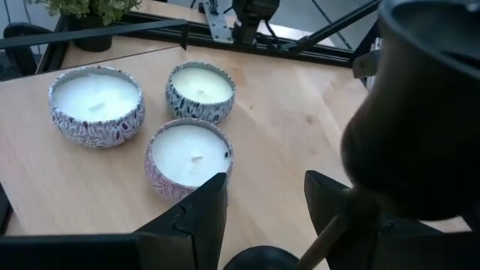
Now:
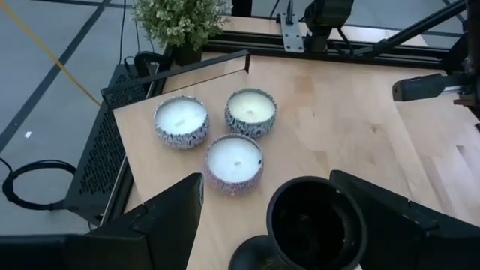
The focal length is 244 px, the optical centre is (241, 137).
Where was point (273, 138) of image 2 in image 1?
[229, 127]
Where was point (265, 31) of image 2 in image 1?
[188, 19]
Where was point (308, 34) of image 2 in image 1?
[237, 24]
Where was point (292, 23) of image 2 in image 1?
[217, 13]
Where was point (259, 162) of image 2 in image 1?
[226, 155]
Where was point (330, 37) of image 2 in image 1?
[258, 30]
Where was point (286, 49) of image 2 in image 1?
[215, 38]
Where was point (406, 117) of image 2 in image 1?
[332, 108]
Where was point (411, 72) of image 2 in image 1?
[328, 69]
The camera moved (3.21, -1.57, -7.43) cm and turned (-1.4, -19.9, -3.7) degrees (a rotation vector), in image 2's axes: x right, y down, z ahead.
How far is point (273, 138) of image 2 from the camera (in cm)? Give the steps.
Match in image 1: (229, 127)
Lens distortion: small
Corrected for the turn = (229, 127) rotated by (1.4, 19.9, 3.7) degrees = (317, 122)
Shift in x = 317 − 273 = 44 px
Pixels from centre = 317 − 241 = 76 px
Depth = (focal length × move right − pixels from centre × move ahead) / shift = (244 × 3.21 − 76 × (-7.43)) / 44 = (783.24 − (-564.68)) / 44 = 1347.92 / 44 = 30.6 cm
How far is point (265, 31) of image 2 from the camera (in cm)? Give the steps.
Match in image 1: (188, 19)
Lens distortion: small
Corrected for the turn = (188, 19) rotated by (1.4, 19.9, 3.7) degrees = (282, 12)
Shift in y = 12 − 31 = -19 px
Pixels from centre = 12 − 137 = -125 px
Depth = (focal length × move down − pixels from centre × move ahead) / shift = (244 × (-1.57) − (-125) × (-7.43)) / (-19) = (-383.08 − 928.75) / (-19) = -1311.83 / (-19) = 69.0 cm
